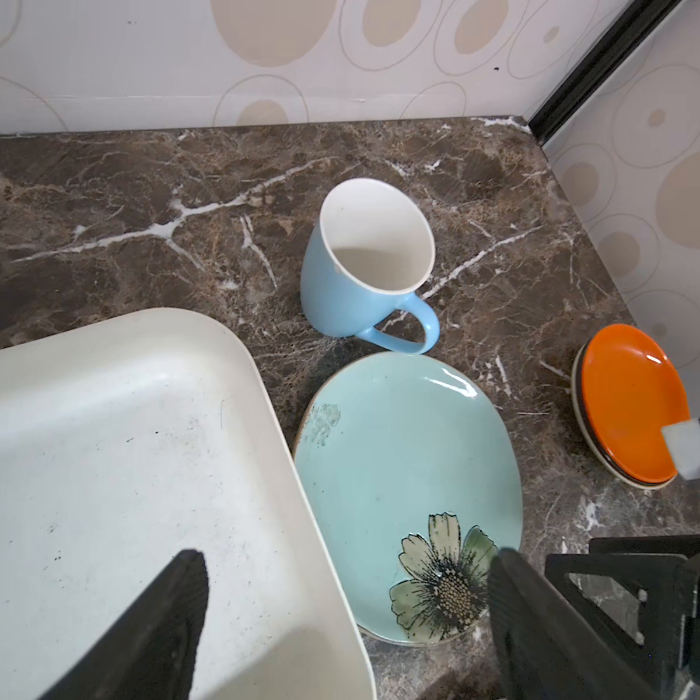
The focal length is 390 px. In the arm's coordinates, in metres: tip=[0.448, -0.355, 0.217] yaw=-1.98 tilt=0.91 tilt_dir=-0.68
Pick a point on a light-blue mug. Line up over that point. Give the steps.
Light-blue mug: at (345, 290)
Where the gripper would land: (246, 546)
Offset right in the picture ≈ 0.038 m
Offset up in the picture ≈ 0.141 m
Picture right, in the arm's axes = (cos(yaw), sin(yaw)) = (cos(-1.98), sin(-1.98)) = (-0.398, -0.917)
Picture up, in the arm's axes = (-sin(yaw), cos(yaw)) = (0.917, -0.398)
Move = offset right × picture right + offset up × picture up = 0.038 × (-0.398, -0.917) + 0.141 × (0.917, -0.398) = (0.114, -0.091) m
New position = tip + move = (0.448, -0.355) + (0.114, -0.091) = (0.562, -0.446) m
Distance to move = √(0.114² + (-0.091)²) = 0.146 m
Lined up before moving (within 0.02 m)? 0.146 ≥ 0.02, so no
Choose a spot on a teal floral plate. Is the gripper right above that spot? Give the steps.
Teal floral plate: at (403, 455)
Where the gripper would land: (246, 546)
Offset right in the picture ≈ 0.120 m
Offset up in the picture ≈ 0.061 m
Picture right, in the arm's axes = (cos(yaw), sin(yaw)) = (cos(-1.98), sin(-1.98)) = (-0.398, -0.917)
Picture up, in the arm's axes = (-sin(yaw), cos(yaw)) = (0.917, -0.398)
Move = offset right × picture right + offset up × picture up = 0.120 × (-0.398, -0.917) + 0.061 × (0.917, -0.398) = (0.008, -0.134) m
New position = tip + move = (0.448, -0.355) + (0.008, -0.134) = (0.456, -0.489) m
Distance to move = √(0.008² + (-0.134)²) = 0.134 m
Lined up (within 0.02 m)? 0.134 ≥ 0.02, so no
